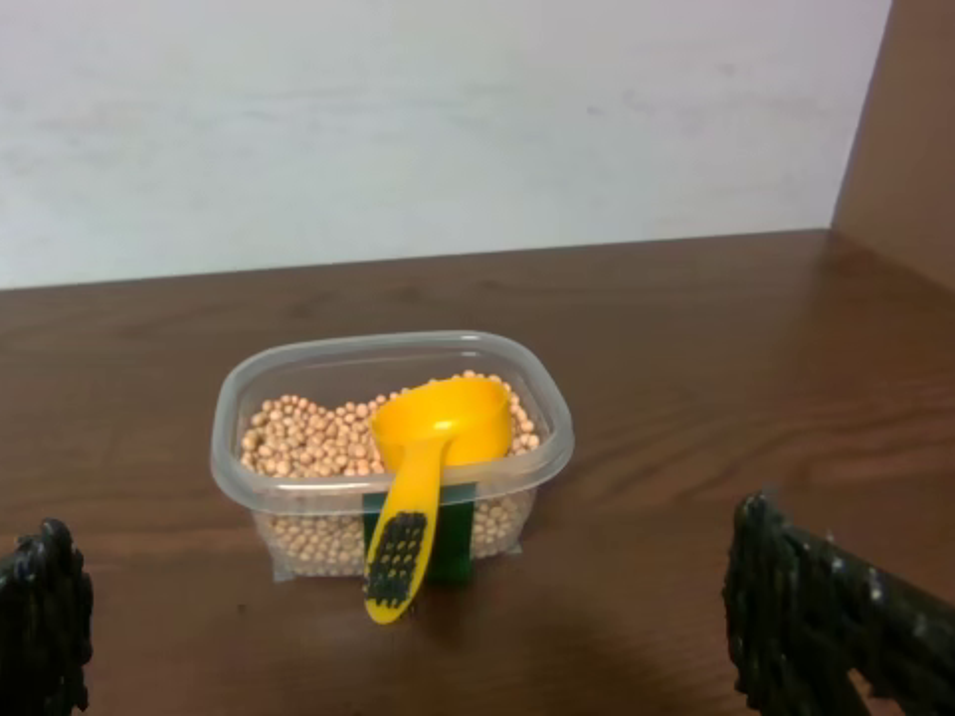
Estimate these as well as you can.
1. How far do I shift left or right to line up with the yellow scoop at (442, 428)? Use centimeters. Positive means left.
-2.2
2. Forward distance along the tool axis, fingertips to the yellow scoop at (442, 428)? Use centimeters.
16.9
